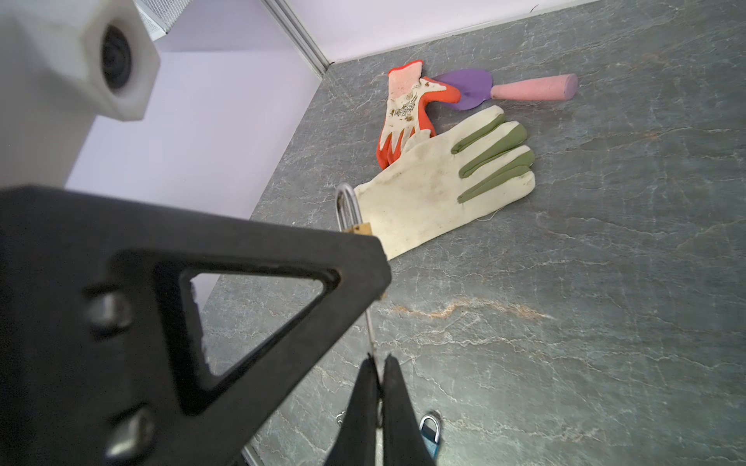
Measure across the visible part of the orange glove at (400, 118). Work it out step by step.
Physical size ≈ 14.1 cm
Edge pixels: (376, 153), (429, 79)
Apparent size = √((429 − 376)² + (153 − 79)²) = 91 px
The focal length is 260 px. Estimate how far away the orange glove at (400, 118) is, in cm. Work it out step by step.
Depth = focal length × physical size ÷ apparent size = 260 × 14.1 ÷ 91 = 40.3 cm
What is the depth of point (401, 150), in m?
0.413
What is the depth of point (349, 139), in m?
0.526
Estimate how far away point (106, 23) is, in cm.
7.5
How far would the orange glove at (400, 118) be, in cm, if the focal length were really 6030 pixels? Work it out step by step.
Depth = focal length × physical size ÷ apparent size = 6030 × 14.1 ÷ 91 = 934.3 cm
